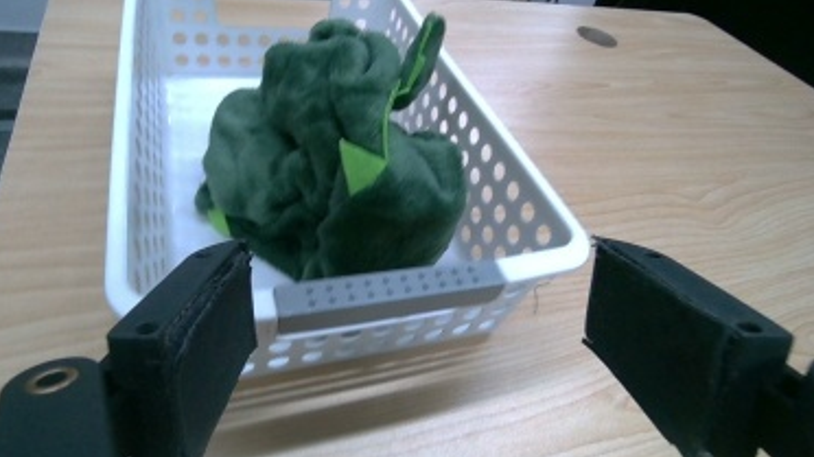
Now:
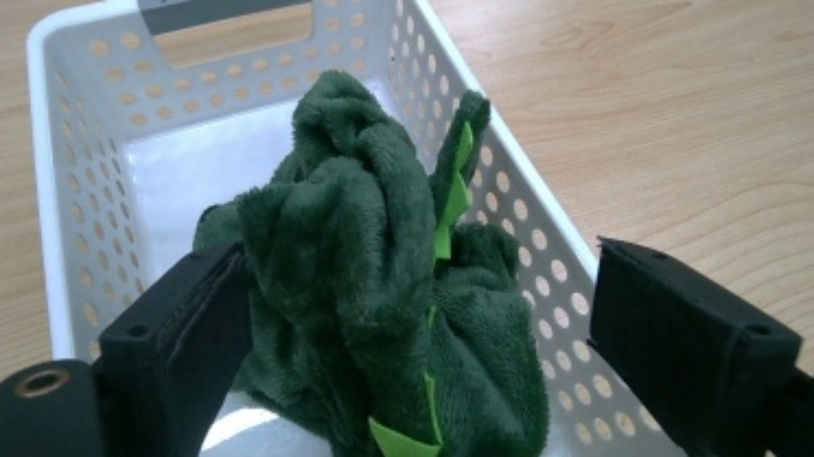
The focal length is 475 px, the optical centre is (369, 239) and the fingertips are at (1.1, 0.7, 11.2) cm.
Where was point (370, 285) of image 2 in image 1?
[354, 70]
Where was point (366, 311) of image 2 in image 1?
[350, 79]
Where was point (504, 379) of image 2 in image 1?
[436, 169]
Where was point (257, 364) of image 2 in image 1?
[252, 183]
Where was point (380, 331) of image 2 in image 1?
[357, 86]
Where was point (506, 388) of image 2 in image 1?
[437, 173]
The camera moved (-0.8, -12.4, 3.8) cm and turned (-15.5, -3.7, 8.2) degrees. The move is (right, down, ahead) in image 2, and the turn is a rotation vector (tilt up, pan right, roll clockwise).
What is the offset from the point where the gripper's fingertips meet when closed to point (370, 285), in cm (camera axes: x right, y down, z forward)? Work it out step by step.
Match in image 1: (354, 70)
Lens distortion: small
Corrected for the turn = (354, 70) rotated by (15.5, 3.7, -8.2) degrees = (347, -91)
Parallax in y = -91 − 285 = -376 px
Pixels from centre = -91 − 239 = -330 px
Depth = (focal length × move down − pixels from centre × move ahead) / parallax = (475 × (-12.4) − (-330) × 3.8) / (-376) = (-5890 − (-1254)) / (-376) = -4636 / (-376) = 12.3 cm
Right of the camera = (x − centre x) × depth / focal length = (370 − 369) × 12.3 / 475 = 0.0 cm
Down from the camera = (y − centre y) × depth / focal length = (285 − 239) × 12.3 / 475 = 1.2 cm
Offset = (right, down, depth) − fingertips = (0.0, 1.2, 12.3) − (1.1, 0.7, 11.2) = (-1.1, 0.5, 1.1) cm
Between the fingers? maybe
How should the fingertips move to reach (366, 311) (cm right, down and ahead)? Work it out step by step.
Match in image 1: (350, 79)
Lens distortion: small
Corrected for the turn = (350, 79) rotated by (15.5, 3.7, -8.2) degrees = (344, -79)
Parallax in y = -79 − 311 = -390 px
Pixels from centre = -79 − 239 = -318 px
Depth = (focal length × move down − pixels from centre × move ahead) / parallax = (475 × (-12.4) − (-318) × 3.8) / (-390) = (-5890 − (-1208.4)) / (-390) = -4681.6 / (-390) = 12.0 cm
Right of the camera = (x − centre x) × depth / focal length = (366 − 369) × 12.0 / 475 = -0.1 cm
Down from the camera = (y − centre y) × depth / focal length = (311 − 239) × 12.0 / 475 = 1.8 cm
Offset = (right, down, depth) − fingertips = (-0.1, 1.8, 12.0) − (1.1, 0.7, 11.2) = (-1.2, 1.1, 0.8) cm
Between the fingers? maybe
